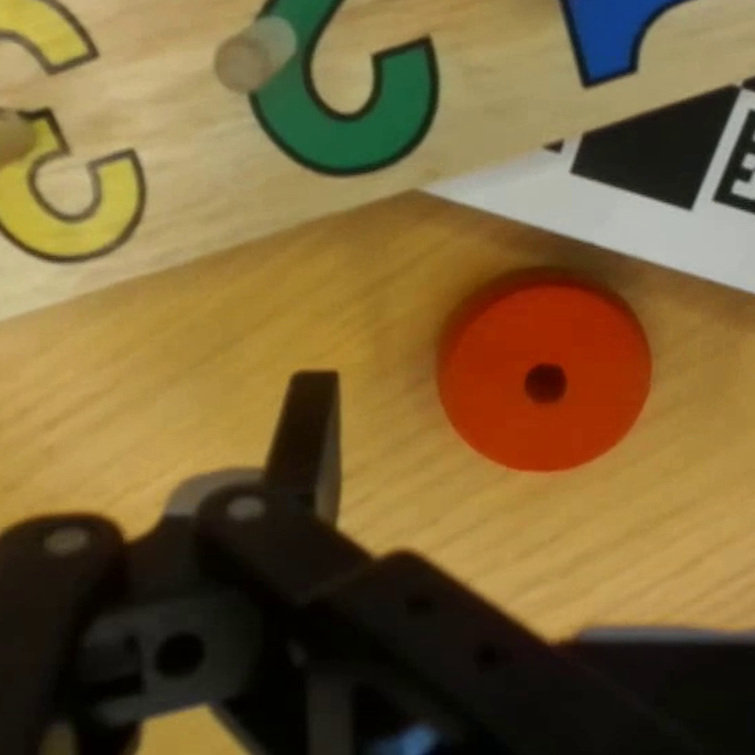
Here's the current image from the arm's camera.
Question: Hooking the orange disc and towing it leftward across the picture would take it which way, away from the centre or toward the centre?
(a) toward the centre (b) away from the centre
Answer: (a) toward the centre

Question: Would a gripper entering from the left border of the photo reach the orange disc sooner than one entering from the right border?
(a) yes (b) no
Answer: (b) no

